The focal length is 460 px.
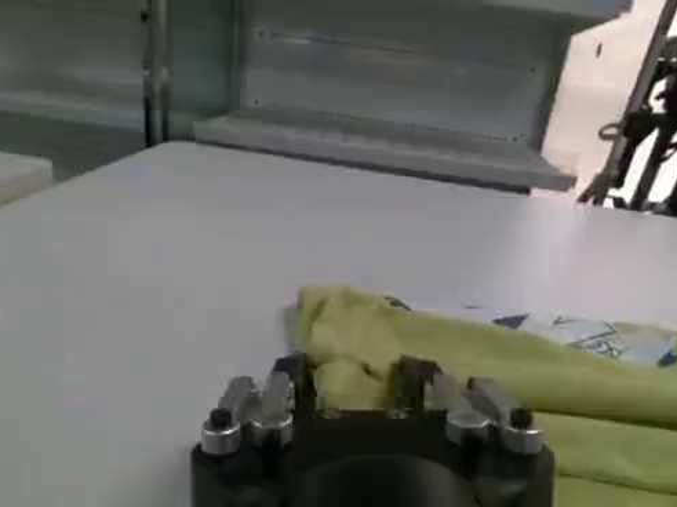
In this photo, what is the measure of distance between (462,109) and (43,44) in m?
1.287

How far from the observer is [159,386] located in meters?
0.184

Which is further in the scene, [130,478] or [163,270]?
[163,270]

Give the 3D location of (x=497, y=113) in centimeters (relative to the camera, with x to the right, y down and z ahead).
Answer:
(46.5, -41.1, 134.8)

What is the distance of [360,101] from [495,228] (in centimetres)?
106.7

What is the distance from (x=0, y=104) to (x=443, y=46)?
3.631ft

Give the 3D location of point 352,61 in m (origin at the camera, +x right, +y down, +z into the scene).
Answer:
(0.039, -0.557, 1.325)

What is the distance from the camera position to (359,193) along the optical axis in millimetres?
430

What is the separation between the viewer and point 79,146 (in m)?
1.483

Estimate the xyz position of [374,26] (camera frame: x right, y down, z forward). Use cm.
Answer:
(10.0, -63.7, 128.4)

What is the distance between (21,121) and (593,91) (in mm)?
1795

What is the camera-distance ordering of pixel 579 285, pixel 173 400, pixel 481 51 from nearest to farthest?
pixel 173 400
pixel 579 285
pixel 481 51

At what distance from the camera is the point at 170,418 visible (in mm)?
170

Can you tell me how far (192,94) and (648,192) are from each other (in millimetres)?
1158

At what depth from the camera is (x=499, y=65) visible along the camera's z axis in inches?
51.09

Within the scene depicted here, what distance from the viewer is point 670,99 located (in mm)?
1108

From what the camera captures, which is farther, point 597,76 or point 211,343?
point 597,76

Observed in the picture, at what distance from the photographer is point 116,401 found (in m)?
0.173

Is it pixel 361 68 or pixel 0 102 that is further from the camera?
pixel 361 68

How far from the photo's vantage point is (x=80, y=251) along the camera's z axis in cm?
27.1

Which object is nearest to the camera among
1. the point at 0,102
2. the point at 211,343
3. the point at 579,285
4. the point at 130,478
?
the point at 130,478

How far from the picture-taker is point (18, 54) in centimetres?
138.3

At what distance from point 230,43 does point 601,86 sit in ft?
3.559
